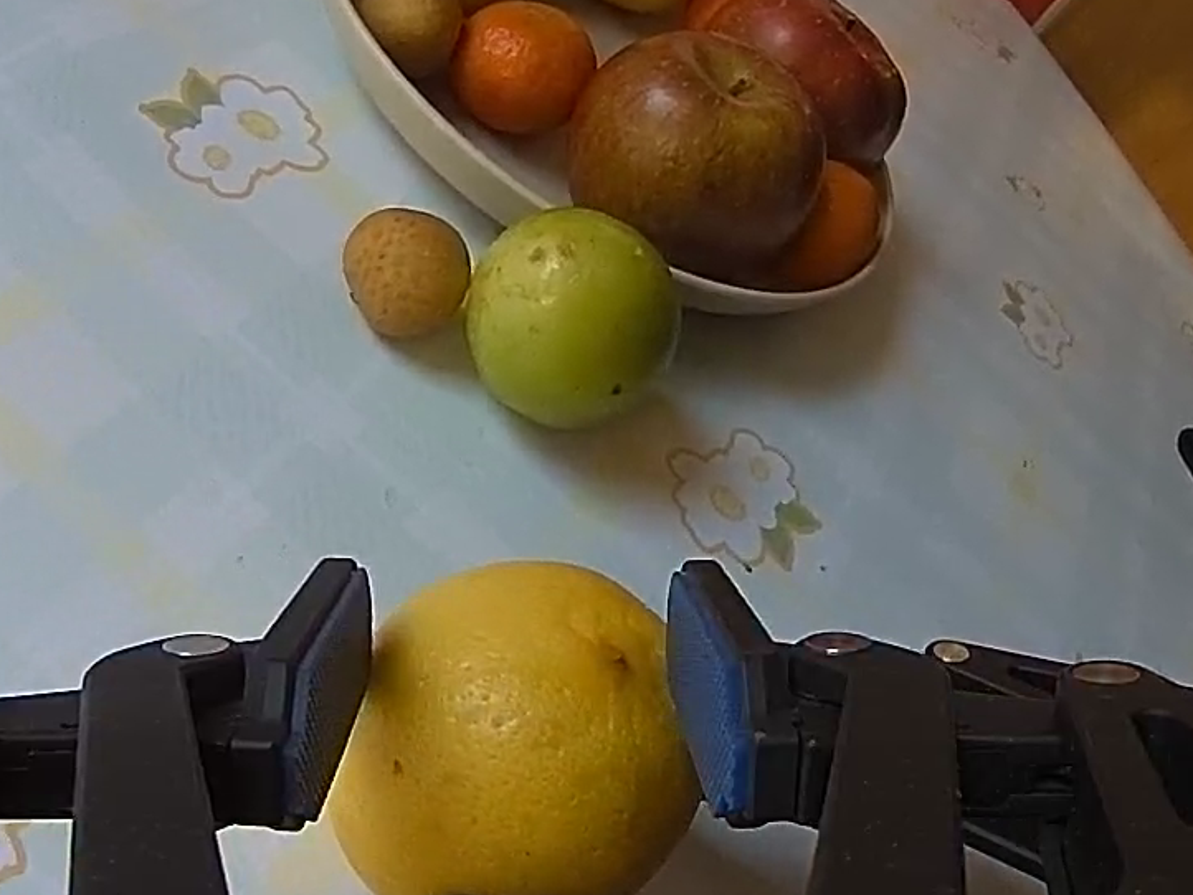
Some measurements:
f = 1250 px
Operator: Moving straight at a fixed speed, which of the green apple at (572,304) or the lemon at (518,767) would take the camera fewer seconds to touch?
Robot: the lemon
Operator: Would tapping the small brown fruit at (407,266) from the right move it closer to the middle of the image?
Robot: no
